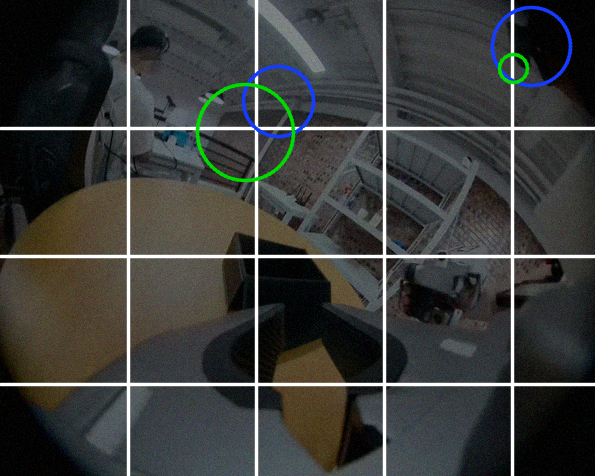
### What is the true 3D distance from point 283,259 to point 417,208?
134.3 centimeters

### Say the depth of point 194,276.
22.4 centimeters

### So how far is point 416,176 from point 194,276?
194.5 centimeters

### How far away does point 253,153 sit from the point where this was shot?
297.8 centimeters

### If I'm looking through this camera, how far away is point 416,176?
122.1 centimeters

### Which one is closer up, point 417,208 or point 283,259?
point 283,259

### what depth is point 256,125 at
311.3 centimeters

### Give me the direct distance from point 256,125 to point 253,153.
105.5 centimeters

